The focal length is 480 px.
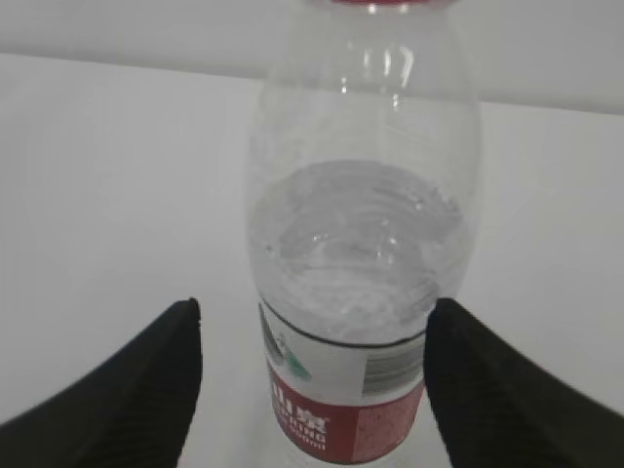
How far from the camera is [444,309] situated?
0.355ft

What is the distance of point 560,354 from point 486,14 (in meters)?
0.270

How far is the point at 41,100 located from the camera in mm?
442

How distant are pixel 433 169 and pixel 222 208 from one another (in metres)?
0.159

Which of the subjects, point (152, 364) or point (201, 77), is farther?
point (201, 77)

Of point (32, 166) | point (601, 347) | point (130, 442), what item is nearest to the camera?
point (130, 442)

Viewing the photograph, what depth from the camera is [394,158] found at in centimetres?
37.4

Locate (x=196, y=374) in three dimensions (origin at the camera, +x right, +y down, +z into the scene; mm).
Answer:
(-27, 36, 110)

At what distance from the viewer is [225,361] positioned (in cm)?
24.9

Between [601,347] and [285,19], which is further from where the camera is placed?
[285,19]

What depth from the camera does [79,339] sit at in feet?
0.856

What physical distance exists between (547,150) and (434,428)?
24.9cm

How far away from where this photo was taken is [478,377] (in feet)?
0.292

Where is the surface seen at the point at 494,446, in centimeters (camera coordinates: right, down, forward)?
(3.1, 3.9, 8.2)

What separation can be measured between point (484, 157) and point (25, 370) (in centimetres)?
33.0

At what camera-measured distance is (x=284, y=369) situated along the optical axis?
174mm

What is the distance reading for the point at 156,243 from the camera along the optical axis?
31.2 centimetres

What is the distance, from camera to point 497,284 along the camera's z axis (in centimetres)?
28.4

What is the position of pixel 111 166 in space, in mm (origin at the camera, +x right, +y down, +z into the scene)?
(-157, -39, 372)

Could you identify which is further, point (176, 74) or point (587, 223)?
point (176, 74)

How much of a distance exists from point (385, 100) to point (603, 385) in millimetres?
282

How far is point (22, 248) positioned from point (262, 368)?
18.2cm

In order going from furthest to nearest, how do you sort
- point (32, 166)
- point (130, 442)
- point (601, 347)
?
point (32, 166)
point (601, 347)
point (130, 442)
